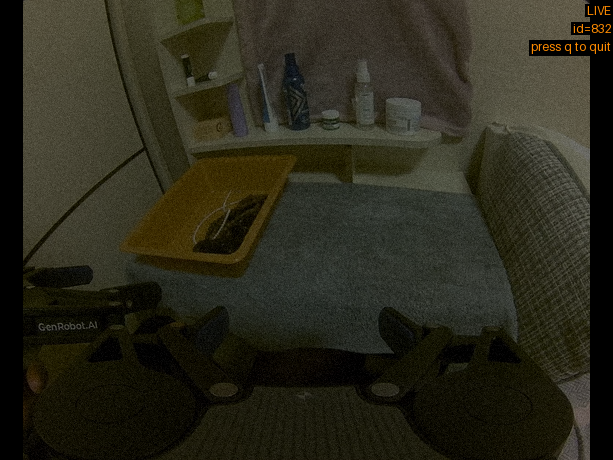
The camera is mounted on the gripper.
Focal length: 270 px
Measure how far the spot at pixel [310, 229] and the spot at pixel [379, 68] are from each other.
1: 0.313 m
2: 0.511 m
1
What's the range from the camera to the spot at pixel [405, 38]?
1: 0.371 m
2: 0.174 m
1
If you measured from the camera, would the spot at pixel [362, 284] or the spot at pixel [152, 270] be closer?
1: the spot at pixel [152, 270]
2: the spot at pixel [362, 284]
2
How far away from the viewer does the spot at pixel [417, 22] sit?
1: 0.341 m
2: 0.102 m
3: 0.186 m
1
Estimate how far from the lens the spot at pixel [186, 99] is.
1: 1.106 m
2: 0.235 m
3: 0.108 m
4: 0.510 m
4
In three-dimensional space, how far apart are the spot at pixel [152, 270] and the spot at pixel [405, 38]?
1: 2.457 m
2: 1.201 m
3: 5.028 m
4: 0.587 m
4
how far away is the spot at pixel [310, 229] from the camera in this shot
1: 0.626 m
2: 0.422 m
2
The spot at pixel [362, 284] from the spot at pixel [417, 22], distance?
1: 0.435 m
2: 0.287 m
1
